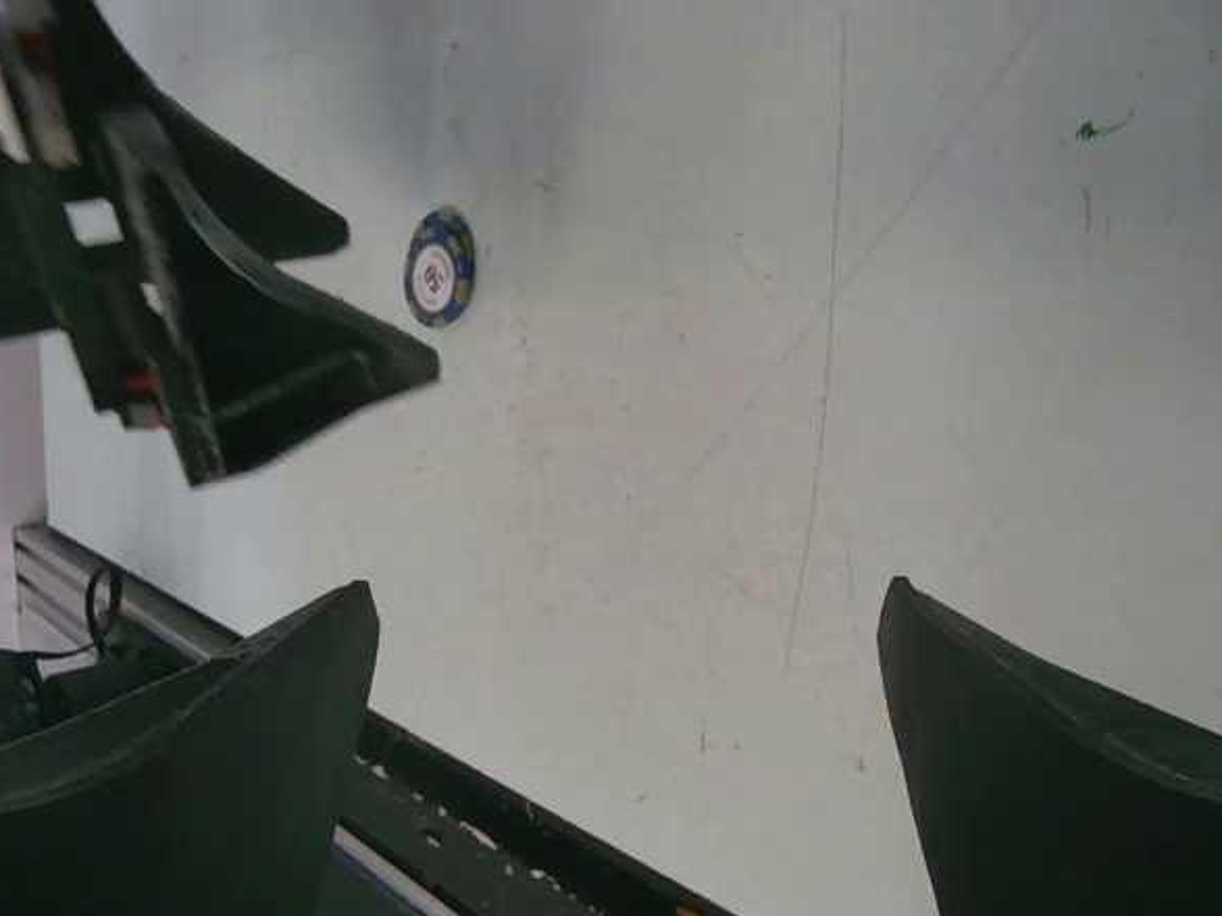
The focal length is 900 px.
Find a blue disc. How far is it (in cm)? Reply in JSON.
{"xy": [440, 255], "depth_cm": 36.2}
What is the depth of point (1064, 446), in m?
0.22
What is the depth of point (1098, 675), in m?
0.23
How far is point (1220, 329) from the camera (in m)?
0.20
